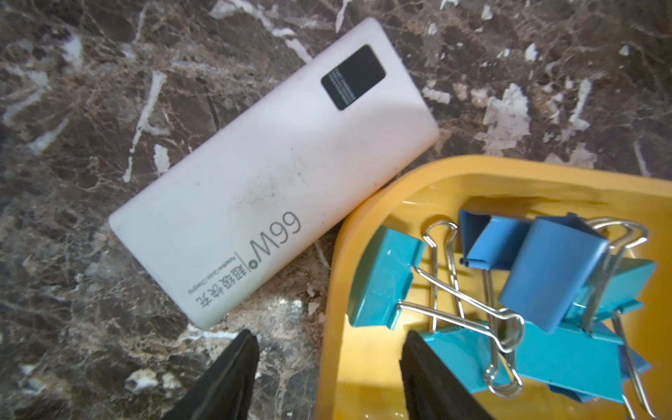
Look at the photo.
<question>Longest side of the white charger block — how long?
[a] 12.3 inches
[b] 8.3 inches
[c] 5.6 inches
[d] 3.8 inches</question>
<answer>[c]</answer>
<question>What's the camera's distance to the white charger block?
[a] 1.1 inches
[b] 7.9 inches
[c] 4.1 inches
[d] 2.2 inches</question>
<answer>[c]</answer>
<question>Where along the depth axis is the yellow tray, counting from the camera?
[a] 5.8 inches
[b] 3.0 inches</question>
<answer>[a]</answer>
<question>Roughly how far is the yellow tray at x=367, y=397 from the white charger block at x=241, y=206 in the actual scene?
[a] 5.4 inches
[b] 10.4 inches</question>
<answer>[a]</answer>
